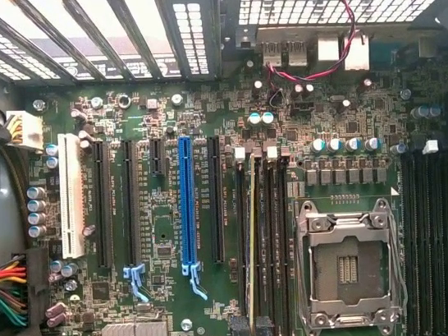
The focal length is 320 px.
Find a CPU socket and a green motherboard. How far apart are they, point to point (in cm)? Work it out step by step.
CPU socket: at (346, 267), depth ≈ 24.0 cm
Green motherboard: at (248, 199), depth ≈ 23.6 cm
Difference in the image plane ≈ 8.9 cm
Depth difference = 24.0 − 23.6 = 0.4 cm
Total distance = √(difference in the image plane² + depth difference²) = √(8.9² + 0.4²) = 8.9 cm
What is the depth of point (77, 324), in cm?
23.5
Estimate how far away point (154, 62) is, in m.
0.21
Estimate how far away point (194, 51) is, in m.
0.19
